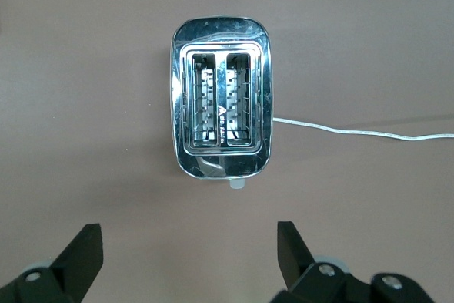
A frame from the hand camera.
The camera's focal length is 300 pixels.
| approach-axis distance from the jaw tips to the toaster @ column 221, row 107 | 12 in |
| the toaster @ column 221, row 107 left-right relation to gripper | right |
